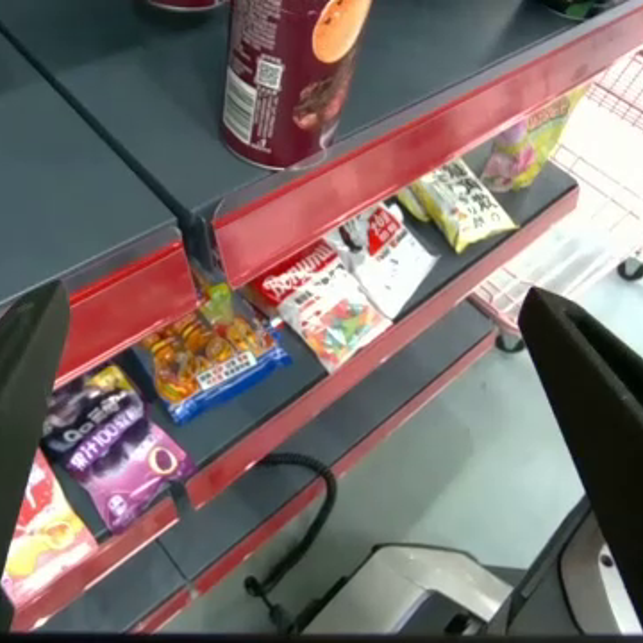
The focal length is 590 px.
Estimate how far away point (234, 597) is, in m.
1.054
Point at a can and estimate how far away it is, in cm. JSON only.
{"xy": [293, 47], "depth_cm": 27.2}
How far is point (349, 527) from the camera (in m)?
1.173
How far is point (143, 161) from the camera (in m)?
0.320
